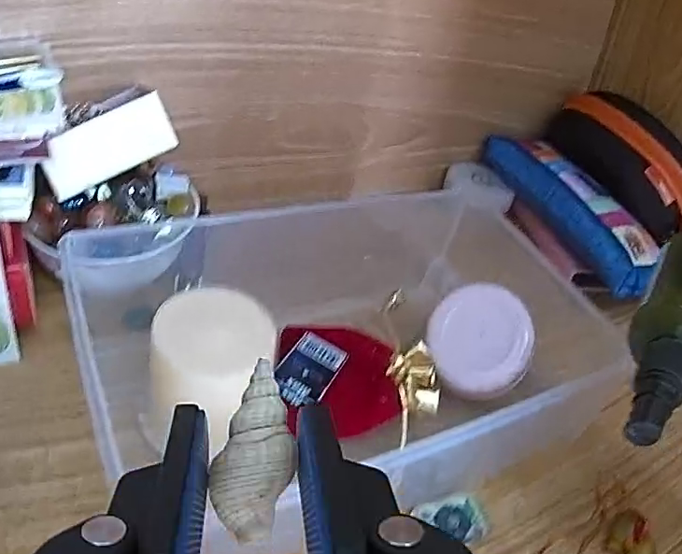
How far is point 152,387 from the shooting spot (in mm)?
232

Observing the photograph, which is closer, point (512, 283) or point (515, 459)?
point (515, 459)

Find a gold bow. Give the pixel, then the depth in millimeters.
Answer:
(416,375), 291 millimeters

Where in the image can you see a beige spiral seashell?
(252, 468)

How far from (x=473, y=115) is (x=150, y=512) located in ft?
1.537

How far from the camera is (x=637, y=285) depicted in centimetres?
39.6

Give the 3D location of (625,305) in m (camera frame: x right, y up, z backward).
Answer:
(0.248, -0.024, -0.454)

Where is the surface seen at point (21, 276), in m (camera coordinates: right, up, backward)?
(-0.160, 0.001, -0.258)

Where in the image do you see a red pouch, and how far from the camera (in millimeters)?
[336, 384], 295 millimeters

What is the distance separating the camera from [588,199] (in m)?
0.436

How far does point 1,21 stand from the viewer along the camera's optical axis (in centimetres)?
26.4

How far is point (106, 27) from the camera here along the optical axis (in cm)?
30.1

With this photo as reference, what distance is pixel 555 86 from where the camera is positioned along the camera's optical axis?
0.511 meters

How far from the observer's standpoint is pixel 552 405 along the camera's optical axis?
24.2cm

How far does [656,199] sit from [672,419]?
6.87 inches

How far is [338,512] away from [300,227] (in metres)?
0.244

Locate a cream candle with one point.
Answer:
[210,351]

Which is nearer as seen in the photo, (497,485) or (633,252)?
(497,485)

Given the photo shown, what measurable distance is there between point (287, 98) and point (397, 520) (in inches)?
14.05

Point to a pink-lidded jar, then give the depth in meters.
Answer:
(481, 342), 0.303 meters

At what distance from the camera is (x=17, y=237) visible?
26.6cm

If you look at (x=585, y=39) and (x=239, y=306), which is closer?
(x=239, y=306)

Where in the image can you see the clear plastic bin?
[481, 440]
